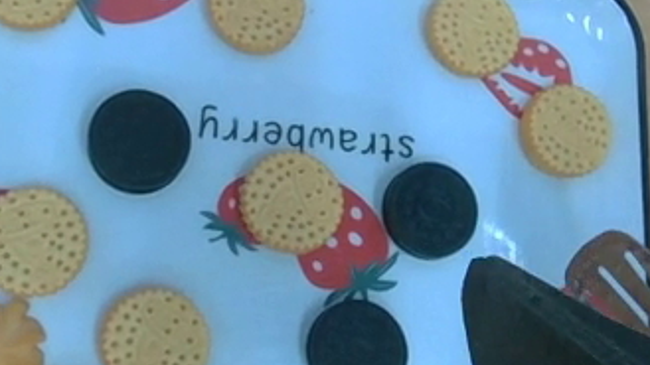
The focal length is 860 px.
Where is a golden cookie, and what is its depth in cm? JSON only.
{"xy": [153, 342], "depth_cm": 37.2}
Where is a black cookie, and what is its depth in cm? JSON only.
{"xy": [356, 340], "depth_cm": 39.1}
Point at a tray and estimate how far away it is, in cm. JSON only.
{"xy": [350, 95], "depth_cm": 42.0}
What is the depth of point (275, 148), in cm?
40.7
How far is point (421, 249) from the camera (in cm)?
40.7
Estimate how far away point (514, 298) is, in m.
0.123
